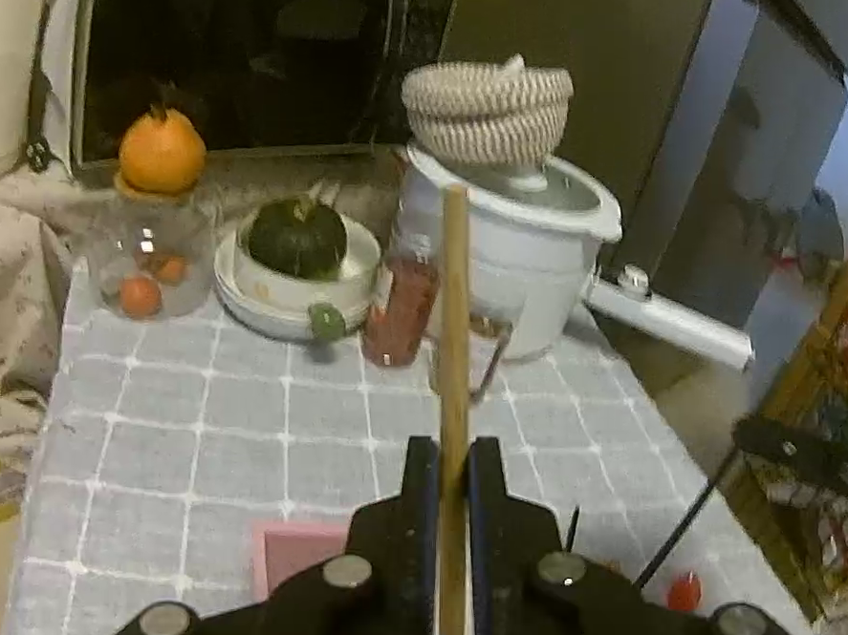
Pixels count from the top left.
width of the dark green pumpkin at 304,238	9.6 cm
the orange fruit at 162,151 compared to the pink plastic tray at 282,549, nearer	the pink plastic tray
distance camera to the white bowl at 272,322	53.0 cm
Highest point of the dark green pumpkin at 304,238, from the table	11.2 cm
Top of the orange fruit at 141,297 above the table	3.4 cm
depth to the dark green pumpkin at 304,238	54.3 cm
